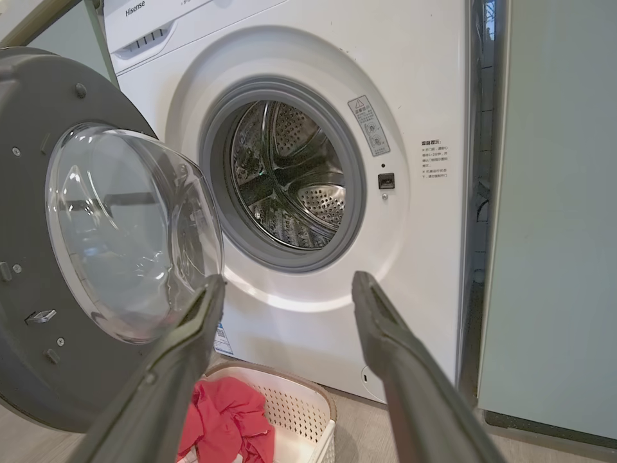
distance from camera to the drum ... 86.5cm
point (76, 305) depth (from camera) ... 27.1cm
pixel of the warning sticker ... (369, 125)
